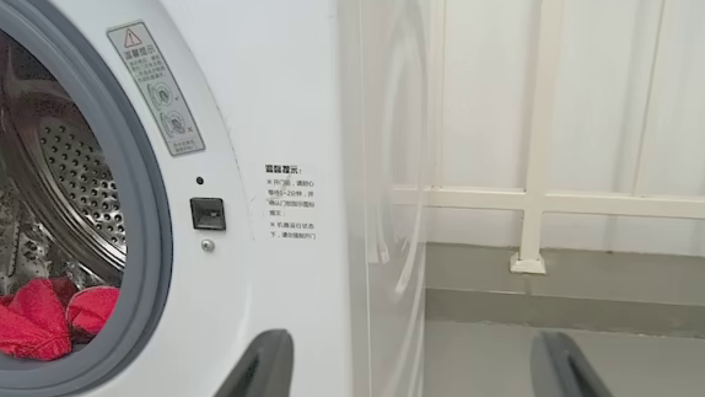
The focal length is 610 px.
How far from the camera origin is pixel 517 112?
1389 mm

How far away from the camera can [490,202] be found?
135.0cm

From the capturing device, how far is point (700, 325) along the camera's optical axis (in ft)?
3.798

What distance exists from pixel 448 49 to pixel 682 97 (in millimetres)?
517

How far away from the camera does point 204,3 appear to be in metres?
0.363

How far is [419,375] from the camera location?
2.729 ft

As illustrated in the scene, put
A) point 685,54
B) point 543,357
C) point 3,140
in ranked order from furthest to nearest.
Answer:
point 685,54, point 3,140, point 543,357

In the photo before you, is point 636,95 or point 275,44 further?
point 636,95

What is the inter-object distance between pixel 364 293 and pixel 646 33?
45.06 inches

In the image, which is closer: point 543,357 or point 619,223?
point 543,357

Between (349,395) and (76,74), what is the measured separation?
0.276 metres

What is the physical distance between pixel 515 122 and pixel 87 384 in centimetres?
112.9

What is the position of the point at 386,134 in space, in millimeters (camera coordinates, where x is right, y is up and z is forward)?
(25, 48, 484)

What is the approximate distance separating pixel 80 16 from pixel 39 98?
0.519m

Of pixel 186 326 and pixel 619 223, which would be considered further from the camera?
pixel 619 223

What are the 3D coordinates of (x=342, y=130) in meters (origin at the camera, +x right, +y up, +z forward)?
(-0.007, 0.039, 0.369)

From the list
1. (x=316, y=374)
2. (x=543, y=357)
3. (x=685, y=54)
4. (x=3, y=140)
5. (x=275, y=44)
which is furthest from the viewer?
(x=685, y=54)

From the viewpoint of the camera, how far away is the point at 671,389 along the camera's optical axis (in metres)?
0.994

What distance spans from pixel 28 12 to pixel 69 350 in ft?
0.958

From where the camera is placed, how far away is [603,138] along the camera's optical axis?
4.498 ft

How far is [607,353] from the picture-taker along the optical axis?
1.122 metres

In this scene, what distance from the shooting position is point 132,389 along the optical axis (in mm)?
478

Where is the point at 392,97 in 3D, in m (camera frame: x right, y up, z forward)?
(0.032, 0.081, 0.514)
